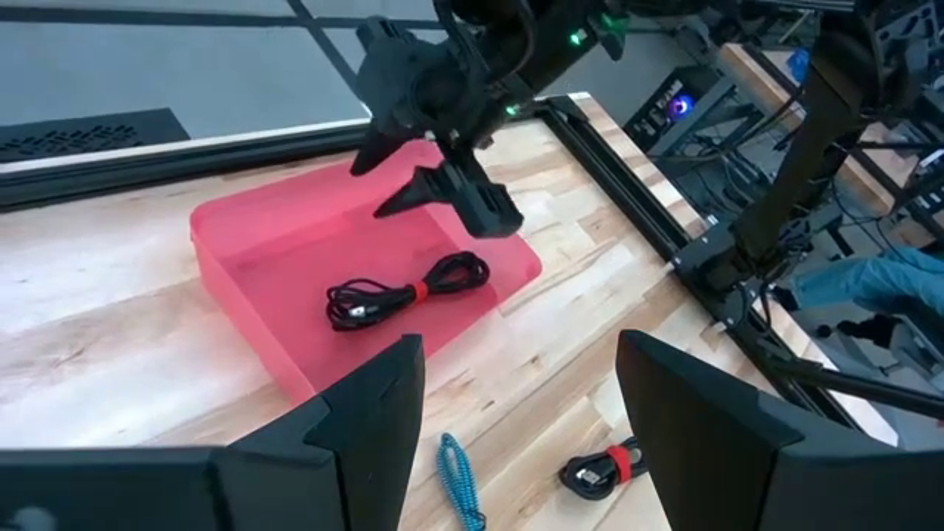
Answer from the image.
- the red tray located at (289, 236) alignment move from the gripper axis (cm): 18.1 left, 6.4 down
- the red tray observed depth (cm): 43.3
